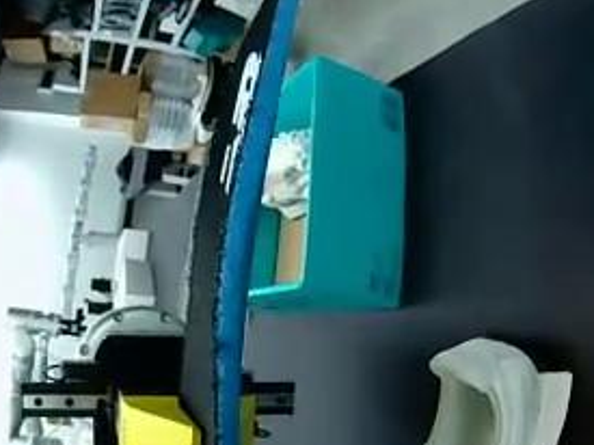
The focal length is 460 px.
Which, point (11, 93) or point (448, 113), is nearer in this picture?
point (448, 113)

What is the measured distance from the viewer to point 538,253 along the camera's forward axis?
1.243ft

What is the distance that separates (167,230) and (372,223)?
1.624m

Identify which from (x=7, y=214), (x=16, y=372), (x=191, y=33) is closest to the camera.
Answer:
(x=16, y=372)

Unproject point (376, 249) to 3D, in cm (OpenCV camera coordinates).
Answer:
(9.4, 2.9, 53.0)

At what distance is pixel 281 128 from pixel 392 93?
19.8 centimetres

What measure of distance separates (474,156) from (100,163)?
14.908 feet

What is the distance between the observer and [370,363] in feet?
1.826

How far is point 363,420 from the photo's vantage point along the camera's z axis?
1.755 feet

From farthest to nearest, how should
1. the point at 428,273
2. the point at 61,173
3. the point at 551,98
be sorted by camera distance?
1. the point at 61,173
2. the point at 428,273
3. the point at 551,98

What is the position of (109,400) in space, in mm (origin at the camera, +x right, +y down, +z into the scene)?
(-87, 81, 186)

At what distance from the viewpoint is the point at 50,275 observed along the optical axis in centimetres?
412.1

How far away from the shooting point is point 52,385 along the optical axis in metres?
0.175

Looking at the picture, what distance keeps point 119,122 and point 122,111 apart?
82mm

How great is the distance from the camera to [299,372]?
0.707 metres

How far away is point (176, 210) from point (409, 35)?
1.331m

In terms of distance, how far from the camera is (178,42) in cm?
379.4

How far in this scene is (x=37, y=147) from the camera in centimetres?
433.8

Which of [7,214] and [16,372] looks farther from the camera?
[7,214]

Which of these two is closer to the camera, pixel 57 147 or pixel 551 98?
pixel 551 98

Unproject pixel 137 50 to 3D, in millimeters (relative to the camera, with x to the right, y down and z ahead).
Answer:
(-1423, -1757, 4044)

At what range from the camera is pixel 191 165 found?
11.550ft

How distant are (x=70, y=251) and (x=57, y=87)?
2073 millimetres
